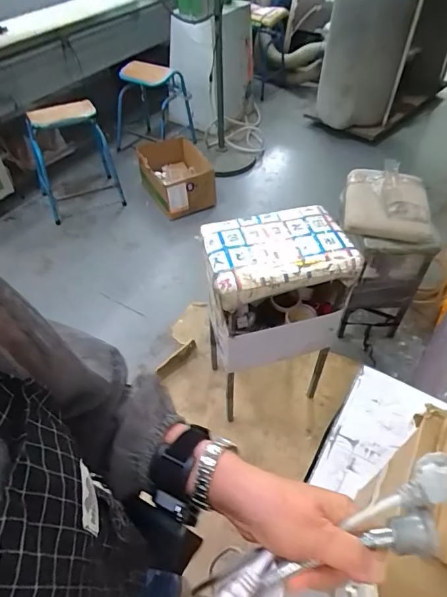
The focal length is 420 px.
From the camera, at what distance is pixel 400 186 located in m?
1.462

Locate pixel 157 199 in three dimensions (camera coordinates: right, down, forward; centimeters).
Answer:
(-37.7, -56.4, 235.9)

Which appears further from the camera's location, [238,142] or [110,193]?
[238,142]

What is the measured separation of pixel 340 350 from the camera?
68.55 inches

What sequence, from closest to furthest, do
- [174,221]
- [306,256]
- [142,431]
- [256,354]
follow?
[142,431] → [306,256] → [256,354] → [174,221]

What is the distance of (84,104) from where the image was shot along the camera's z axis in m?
2.083

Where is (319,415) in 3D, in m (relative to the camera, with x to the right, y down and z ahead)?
(0.350, 0.424, 1.513)

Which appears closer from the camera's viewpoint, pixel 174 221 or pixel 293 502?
pixel 293 502

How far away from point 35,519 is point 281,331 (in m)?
0.938

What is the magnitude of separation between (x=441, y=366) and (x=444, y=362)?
1.7 centimetres

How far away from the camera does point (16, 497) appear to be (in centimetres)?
22.8

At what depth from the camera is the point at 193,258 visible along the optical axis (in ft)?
6.949

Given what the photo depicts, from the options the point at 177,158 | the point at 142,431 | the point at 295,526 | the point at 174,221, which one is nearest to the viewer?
the point at 295,526

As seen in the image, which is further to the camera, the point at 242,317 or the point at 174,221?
the point at 174,221

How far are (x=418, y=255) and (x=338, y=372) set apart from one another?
1.691 ft

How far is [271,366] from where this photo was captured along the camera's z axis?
1644 mm

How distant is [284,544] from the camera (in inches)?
11.43

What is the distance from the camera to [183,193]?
2251mm

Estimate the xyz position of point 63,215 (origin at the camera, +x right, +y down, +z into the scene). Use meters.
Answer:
(-0.905, -0.469, 2.350)

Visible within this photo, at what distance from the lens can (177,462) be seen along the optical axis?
338 millimetres

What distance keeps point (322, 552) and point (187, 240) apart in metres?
1.950

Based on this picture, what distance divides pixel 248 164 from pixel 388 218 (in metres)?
1.578

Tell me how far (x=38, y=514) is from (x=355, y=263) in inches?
35.34
